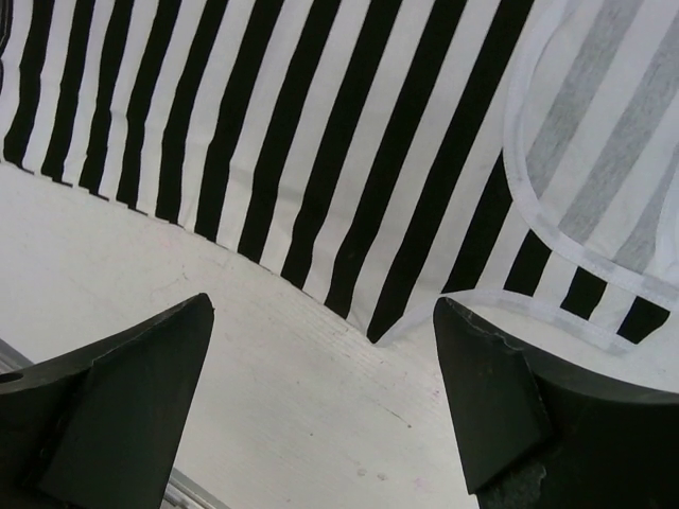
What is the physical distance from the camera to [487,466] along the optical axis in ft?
0.322

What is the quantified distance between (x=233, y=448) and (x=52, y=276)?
218 millimetres

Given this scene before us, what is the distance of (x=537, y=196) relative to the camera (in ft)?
0.891

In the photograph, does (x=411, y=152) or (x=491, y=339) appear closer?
(x=491, y=339)

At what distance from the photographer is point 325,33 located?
0.944 feet

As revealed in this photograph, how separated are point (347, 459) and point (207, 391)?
4.96 inches

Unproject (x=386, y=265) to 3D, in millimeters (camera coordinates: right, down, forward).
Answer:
(33, 3, 298)

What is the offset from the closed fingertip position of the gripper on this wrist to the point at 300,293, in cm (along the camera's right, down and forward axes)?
(-2.3, 0.8, 16.5)

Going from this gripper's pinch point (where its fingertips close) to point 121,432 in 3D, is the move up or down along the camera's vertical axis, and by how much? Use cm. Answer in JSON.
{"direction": "down", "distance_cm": 2.1}

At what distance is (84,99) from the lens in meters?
0.334

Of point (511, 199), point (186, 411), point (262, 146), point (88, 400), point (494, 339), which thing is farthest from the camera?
point (262, 146)

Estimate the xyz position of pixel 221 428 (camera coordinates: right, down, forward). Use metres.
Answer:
(-0.099, 0.140, 0.343)

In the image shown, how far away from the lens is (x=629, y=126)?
25.6 cm

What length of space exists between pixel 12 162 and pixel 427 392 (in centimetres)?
39.6

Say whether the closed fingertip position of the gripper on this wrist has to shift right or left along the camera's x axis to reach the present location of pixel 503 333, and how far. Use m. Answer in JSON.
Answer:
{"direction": "right", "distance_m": 0.049}

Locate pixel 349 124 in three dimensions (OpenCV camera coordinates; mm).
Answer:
(7, -96, 291)

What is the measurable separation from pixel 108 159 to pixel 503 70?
12.01 inches

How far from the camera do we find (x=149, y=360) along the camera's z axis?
101mm

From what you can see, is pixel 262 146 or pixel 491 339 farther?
pixel 262 146

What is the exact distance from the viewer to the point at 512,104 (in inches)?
10.56

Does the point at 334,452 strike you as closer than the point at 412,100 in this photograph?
No

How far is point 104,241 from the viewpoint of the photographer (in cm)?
34.6

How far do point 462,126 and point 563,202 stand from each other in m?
0.083

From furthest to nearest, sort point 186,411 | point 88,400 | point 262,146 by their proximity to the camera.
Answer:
point 262,146 > point 186,411 > point 88,400

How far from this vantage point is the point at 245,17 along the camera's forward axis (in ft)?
0.978

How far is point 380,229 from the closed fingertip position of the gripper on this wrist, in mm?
155

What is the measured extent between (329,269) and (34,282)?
27.1 centimetres
